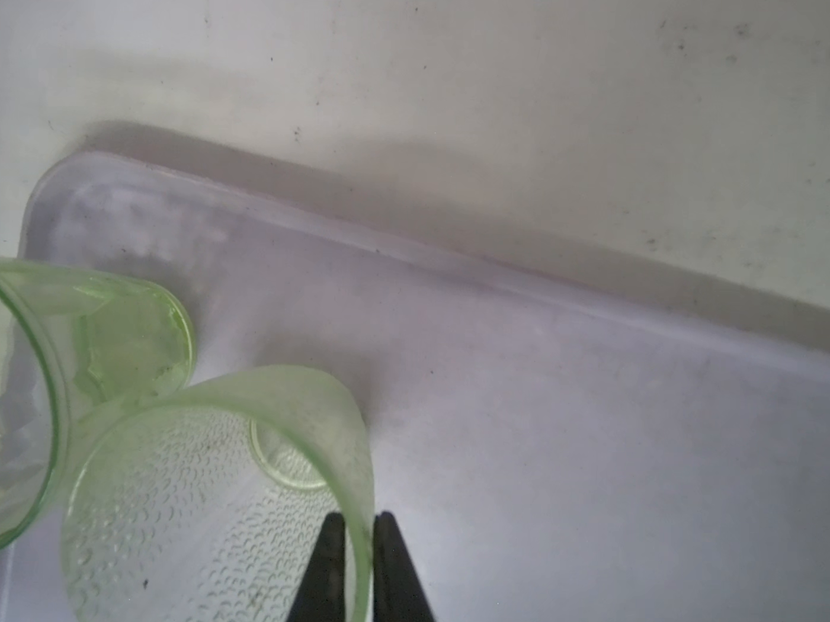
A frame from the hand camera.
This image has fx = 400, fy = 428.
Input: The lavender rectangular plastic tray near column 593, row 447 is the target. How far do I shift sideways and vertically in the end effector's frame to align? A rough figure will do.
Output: 90 millimetres to the right; 26 millimetres down
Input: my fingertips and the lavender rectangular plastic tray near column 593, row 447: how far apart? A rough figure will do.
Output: 106 millimetres
